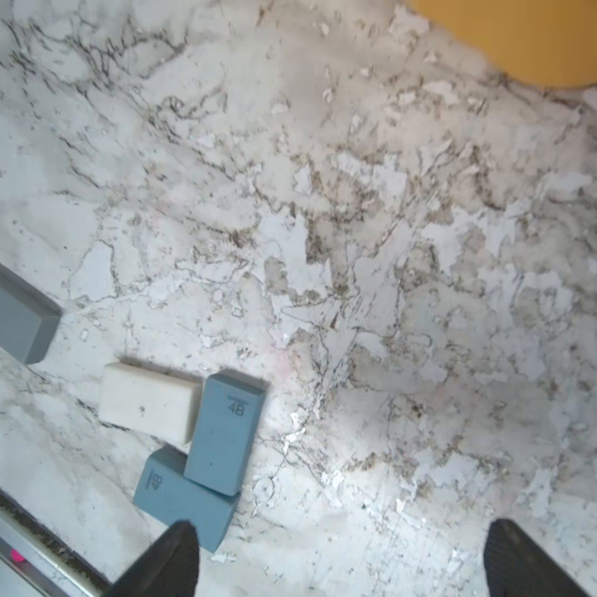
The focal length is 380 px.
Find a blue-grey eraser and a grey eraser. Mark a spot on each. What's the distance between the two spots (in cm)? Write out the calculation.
Blue-grey eraser: pixel (171, 498), depth ≈ 16.8 cm
Grey eraser: pixel (4, 307), depth ≈ 17.5 cm
Offset across the image ≈ 11.4 cm
Depth offset = 17.5 - 16.8 = 0.7 cm
Total distance = √(offset across the image² + depth offset²) = √(11.4² + 0.7²) = 11.4 cm
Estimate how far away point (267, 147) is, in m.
0.16
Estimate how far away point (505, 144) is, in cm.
14.1
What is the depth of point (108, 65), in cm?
16.6
